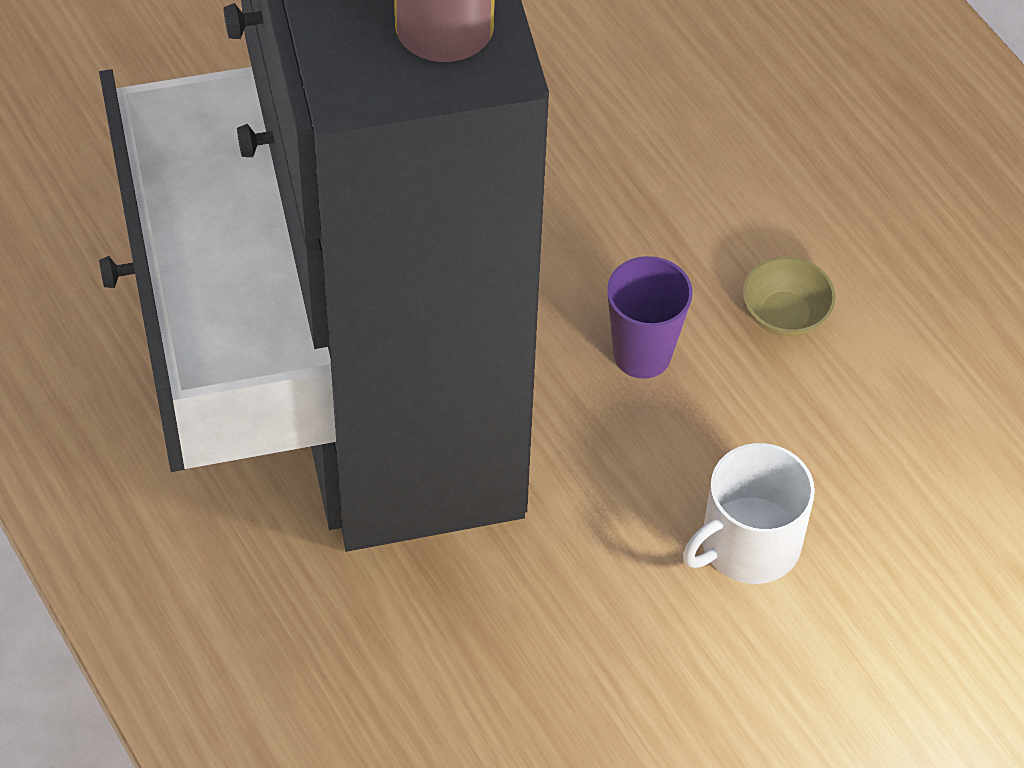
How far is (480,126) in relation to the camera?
1.790 m

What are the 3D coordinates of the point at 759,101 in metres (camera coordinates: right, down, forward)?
(0.251, -0.287, 2.549)

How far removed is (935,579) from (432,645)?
0.455 m

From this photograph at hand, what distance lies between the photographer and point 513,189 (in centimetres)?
186.0

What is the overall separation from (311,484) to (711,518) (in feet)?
1.210

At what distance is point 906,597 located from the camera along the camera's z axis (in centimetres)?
224.0

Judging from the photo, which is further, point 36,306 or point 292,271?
point 36,306

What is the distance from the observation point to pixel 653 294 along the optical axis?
92.34 inches

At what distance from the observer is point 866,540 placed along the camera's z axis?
2271mm

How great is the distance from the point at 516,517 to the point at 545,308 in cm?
23.6

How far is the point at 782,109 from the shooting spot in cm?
254.4

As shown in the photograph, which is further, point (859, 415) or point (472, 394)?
point (859, 415)

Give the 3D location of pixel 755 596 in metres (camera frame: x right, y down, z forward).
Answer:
(0.217, 0.189, 2.238)

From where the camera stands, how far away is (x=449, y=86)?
1.785 m

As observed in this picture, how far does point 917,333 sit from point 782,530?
1.067 ft

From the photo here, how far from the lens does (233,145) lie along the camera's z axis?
7.512 feet

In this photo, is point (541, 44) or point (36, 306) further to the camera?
point (541, 44)

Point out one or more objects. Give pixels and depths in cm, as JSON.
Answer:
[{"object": "cup", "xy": [647, 313], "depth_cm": 236.7}]
